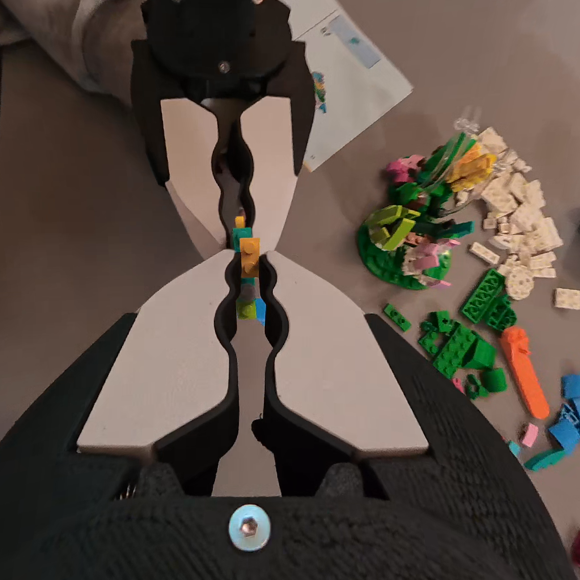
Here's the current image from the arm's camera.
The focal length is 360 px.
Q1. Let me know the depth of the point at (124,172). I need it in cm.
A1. 26.0 centimeters from the camera.

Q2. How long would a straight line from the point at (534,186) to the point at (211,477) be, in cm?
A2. Close to 35.4 centimeters.

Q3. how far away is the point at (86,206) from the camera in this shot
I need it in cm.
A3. The depth is 25.1 centimeters.

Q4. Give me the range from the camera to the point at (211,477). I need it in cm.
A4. About 25.0 centimeters.

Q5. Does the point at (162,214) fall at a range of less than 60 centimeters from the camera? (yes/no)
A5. Yes

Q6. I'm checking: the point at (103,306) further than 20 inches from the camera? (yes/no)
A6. No

